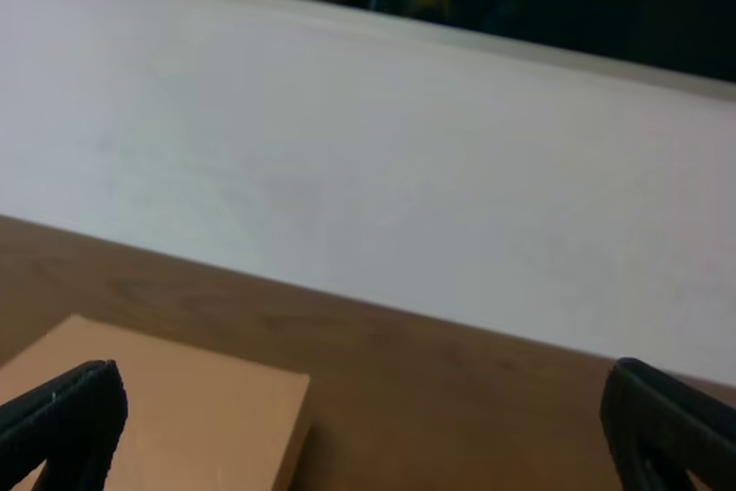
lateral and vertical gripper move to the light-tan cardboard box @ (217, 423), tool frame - Left: 9.0 cm, then down: 18.2 cm.
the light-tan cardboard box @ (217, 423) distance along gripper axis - 15.9 cm.
